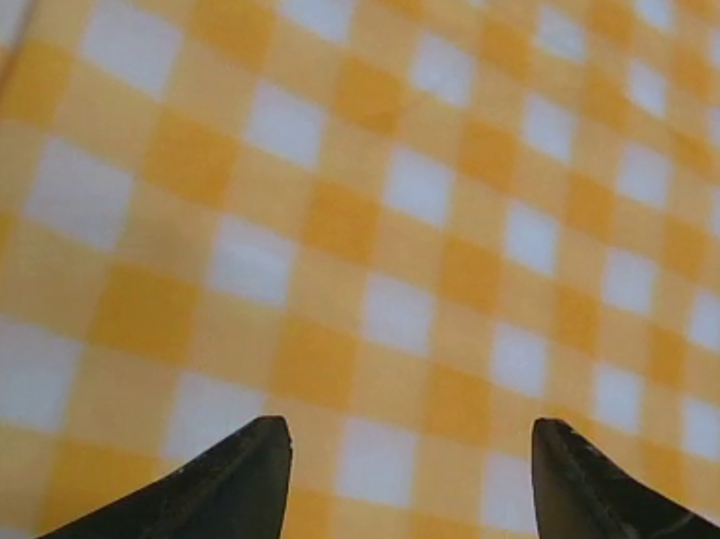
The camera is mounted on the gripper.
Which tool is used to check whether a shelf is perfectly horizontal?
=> a spirit level
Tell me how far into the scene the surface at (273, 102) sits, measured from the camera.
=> 26.1 centimeters.
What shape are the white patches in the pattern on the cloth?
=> roughly square
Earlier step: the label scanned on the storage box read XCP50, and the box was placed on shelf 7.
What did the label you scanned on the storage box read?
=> The label on the storage box read XCP50.
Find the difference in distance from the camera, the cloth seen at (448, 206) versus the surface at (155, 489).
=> 17.8 centimeters.
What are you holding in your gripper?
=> nothing
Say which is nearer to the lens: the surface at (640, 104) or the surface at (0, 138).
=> The surface at (0, 138).
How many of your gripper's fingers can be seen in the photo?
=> Two of the gripper's fingers can be seen.
